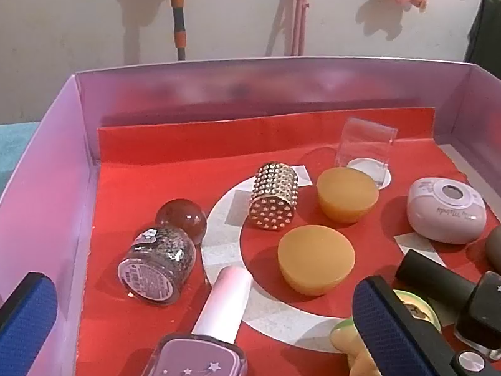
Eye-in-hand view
1. The red ball located at (181, 217) or the shallow pink box located at (19, 222): which one is nearer the camera?
The shallow pink box.
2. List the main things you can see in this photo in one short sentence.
A glittery bottle, a dark red ball, a studded gold cylinder, two orange-yellow round pieces, a pale pink oval gadget and several other small items.
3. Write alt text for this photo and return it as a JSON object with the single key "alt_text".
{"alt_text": "Assorted small objects scattered inside a shallow box with a red and white lining, seen from a gripper camera."}
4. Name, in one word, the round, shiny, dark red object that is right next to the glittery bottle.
ball
5. Depth to the studded gold cylinder located at (273, 196), please. Measure in cm.
19.7 centimetres.
6. I'm curious how wide the studded gold cylinder located at (273, 196) is. Measure in cm.
2.5 centimetres.
